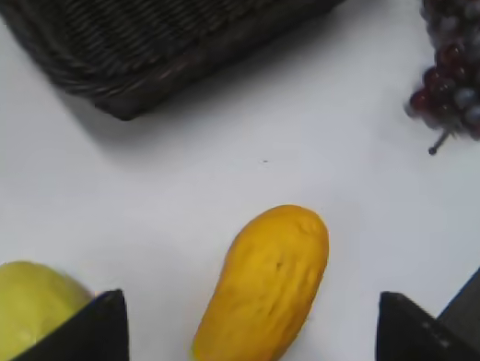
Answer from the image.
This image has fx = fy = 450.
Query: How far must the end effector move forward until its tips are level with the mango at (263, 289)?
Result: 116 mm
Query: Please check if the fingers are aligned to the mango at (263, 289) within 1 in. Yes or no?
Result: no
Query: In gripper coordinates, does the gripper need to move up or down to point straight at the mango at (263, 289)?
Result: down
